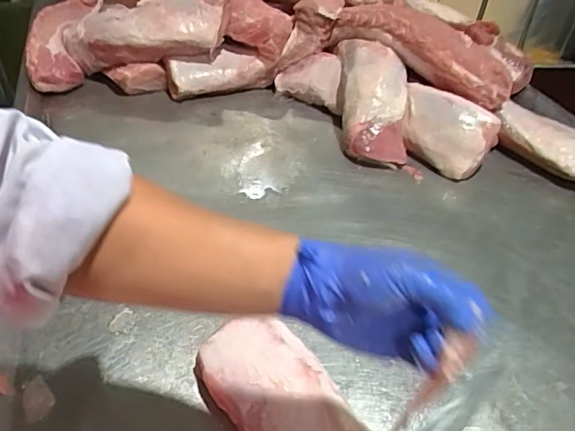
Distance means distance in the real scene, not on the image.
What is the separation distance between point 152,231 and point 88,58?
2.741ft

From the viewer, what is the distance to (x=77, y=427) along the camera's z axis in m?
0.501

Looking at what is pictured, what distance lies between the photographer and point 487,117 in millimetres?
898

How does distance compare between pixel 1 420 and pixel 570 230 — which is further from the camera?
pixel 570 230

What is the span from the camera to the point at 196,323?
1.975 feet

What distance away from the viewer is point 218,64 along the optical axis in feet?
3.438

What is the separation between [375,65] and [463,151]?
0.245 m

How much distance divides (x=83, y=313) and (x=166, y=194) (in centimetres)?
34.7

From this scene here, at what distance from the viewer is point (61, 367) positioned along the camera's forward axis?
1.758ft

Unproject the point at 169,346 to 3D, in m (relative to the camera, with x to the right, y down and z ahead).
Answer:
(-0.145, 0.161, 0.579)

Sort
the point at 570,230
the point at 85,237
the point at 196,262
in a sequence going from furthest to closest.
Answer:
the point at 570,230
the point at 196,262
the point at 85,237

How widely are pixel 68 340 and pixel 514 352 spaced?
0.556 metres

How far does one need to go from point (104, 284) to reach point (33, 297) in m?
0.045

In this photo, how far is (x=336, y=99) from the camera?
0.979m

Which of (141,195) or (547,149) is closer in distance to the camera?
(141,195)

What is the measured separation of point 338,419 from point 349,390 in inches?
3.56

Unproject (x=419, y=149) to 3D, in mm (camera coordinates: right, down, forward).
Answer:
(257, -129, 911)

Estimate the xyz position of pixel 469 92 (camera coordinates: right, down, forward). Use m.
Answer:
(0.369, -0.249, 0.955)

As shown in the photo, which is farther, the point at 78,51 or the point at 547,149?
the point at 78,51

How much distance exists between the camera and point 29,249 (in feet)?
0.904

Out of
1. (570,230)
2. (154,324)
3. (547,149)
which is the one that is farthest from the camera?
(547,149)

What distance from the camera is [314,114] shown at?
1.030 metres

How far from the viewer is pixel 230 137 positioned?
93.1 cm
